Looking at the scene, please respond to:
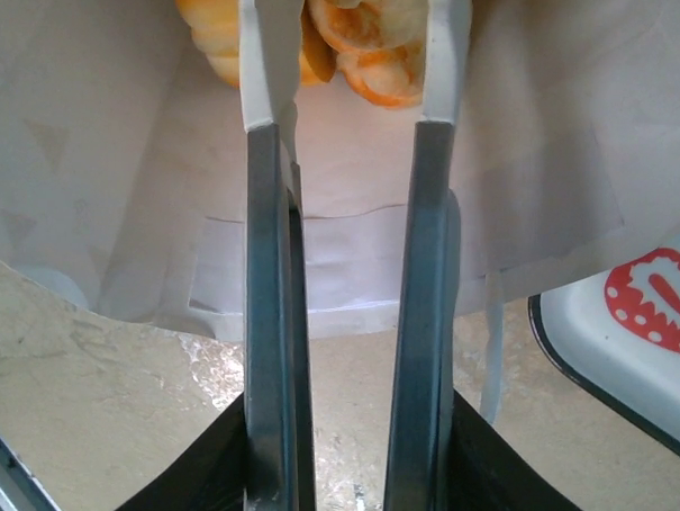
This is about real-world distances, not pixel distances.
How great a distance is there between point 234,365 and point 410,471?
0.710 ft

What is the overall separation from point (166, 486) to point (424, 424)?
0.041m

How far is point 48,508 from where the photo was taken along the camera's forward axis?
11.81 inches

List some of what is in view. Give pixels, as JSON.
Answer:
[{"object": "bag", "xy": [555, 211]}]

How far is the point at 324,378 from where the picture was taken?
0.261m

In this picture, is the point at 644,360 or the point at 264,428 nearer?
the point at 264,428

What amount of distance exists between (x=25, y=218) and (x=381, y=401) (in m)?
0.194

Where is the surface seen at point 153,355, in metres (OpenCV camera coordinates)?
(-0.121, 0.065, 0.285)

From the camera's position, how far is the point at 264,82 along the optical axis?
9.3cm

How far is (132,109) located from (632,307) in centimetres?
25.5

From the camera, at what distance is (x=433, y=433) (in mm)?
74

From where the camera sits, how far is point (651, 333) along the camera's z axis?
222 mm

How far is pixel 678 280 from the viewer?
22.1 centimetres

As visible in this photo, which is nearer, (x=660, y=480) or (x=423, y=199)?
(x=423, y=199)

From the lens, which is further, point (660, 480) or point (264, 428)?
point (660, 480)

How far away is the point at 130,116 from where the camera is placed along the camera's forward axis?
17.7cm

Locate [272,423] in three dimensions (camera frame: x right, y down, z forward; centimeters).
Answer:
(-1.2, 2.9, 7.7)

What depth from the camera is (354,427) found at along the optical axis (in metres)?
0.256
